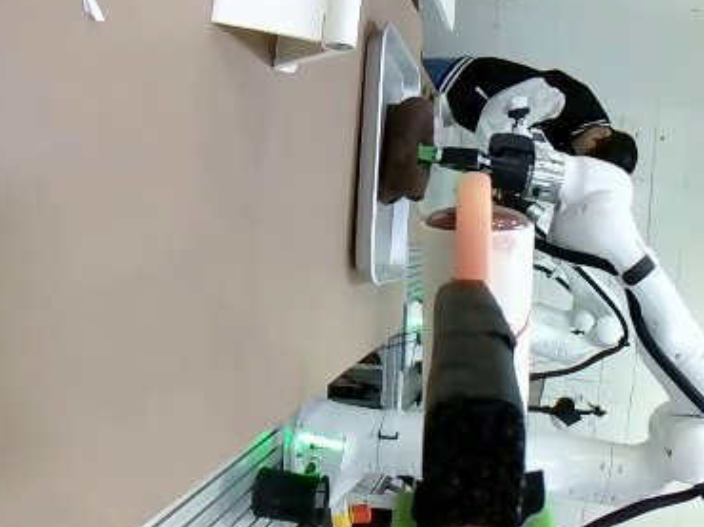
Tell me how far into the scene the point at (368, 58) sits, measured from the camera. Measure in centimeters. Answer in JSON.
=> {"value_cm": 88.1}
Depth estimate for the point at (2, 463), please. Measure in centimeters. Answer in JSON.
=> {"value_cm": 28.7}
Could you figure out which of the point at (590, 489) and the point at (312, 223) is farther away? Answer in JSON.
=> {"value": "point at (590, 489)"}
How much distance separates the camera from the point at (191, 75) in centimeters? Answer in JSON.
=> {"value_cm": 44.6}
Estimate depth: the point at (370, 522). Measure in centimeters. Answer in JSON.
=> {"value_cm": 135.9}
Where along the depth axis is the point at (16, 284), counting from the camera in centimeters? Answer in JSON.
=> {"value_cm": 29.7}
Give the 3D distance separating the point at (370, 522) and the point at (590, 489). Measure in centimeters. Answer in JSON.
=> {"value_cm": 52.4}
